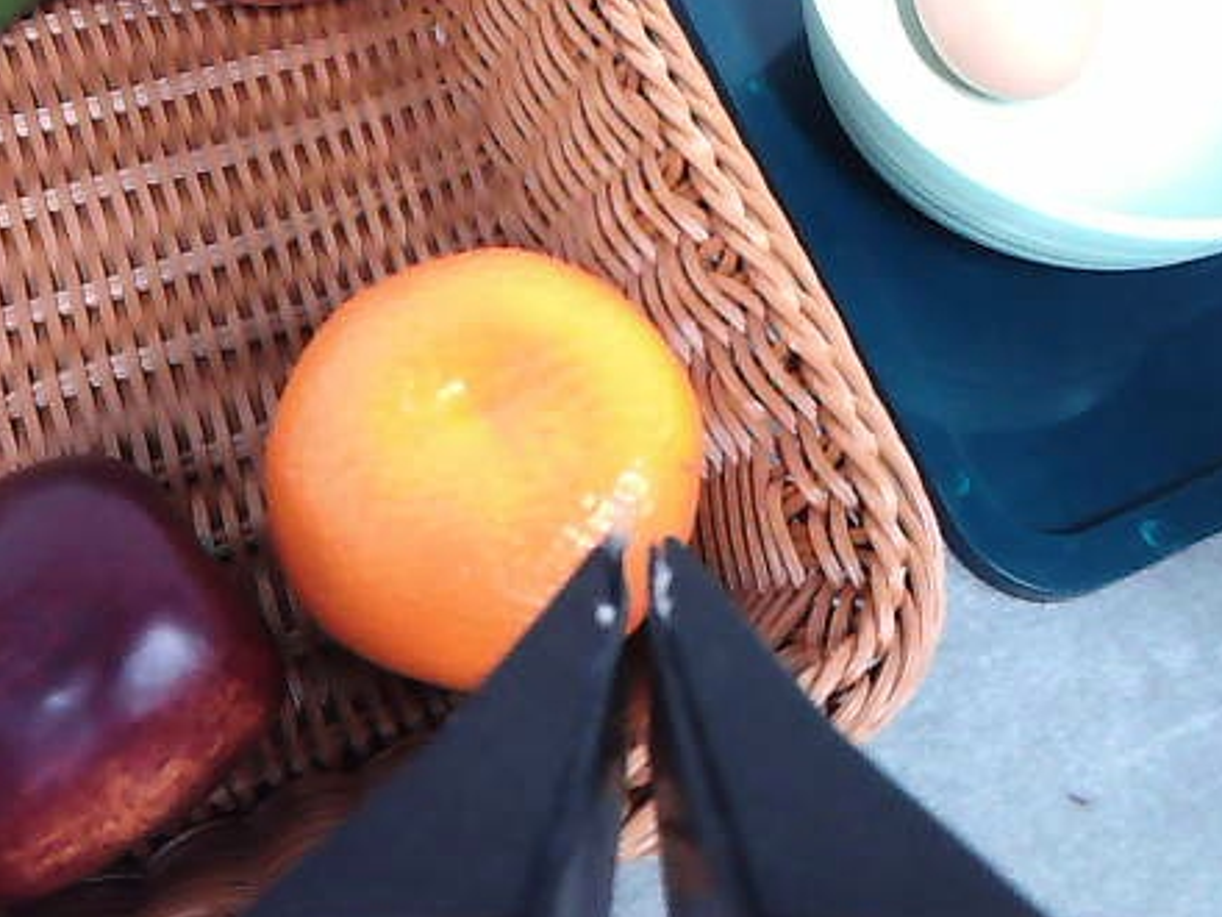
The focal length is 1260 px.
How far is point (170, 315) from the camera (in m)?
0.270
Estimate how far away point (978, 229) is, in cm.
27.4
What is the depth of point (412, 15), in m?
0.310
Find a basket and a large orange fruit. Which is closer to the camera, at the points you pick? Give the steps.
Basket: at (79, 237), depth ≈ 27.5 cm
Large orange fruit: at (487, 415), depth ≈ 20.6 cm
Compare the depths: 20.6 < 27.5
Closer to the camera: large orange fruit
